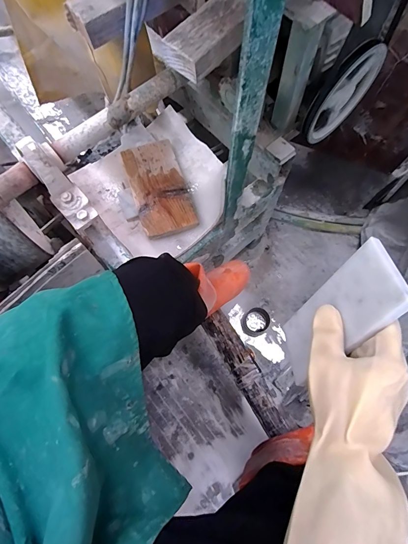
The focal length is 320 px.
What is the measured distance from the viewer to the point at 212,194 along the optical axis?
757 mm

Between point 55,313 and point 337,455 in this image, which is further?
point 55,313

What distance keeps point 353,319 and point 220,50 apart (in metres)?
0.41

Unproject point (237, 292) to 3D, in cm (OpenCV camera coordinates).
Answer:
(7.8, 4.8, 76.6)

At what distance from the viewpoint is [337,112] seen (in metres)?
0.72

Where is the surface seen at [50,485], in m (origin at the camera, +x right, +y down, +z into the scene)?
(-0.140, 0.195, 0.296)

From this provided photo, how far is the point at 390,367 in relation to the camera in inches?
9.42

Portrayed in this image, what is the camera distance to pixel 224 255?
949 millimetres

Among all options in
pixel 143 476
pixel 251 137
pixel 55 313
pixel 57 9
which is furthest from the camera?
pixel 57 9

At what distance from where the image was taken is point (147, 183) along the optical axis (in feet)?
2.44

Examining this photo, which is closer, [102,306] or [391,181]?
[102,306]

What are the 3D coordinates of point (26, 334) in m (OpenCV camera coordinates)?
(-0.183, 0.065, 0.335)

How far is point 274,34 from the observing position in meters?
0.36

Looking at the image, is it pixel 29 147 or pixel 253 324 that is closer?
pixel 29 147

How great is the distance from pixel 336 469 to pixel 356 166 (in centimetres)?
122.9

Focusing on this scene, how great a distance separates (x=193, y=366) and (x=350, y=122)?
0.94 meters

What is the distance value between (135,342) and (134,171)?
0.51 metres

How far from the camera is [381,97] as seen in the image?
3.114 ft

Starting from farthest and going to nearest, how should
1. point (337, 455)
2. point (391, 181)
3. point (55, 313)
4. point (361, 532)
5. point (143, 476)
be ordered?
point (391, 181) → point (143, 476) → point (55, 313) → point (337, 455) → point (361, 532)

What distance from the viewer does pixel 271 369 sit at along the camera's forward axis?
3.348 ft

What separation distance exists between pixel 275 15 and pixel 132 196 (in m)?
0.48

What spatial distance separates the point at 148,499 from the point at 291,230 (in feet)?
3.20

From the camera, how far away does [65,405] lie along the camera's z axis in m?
0.29
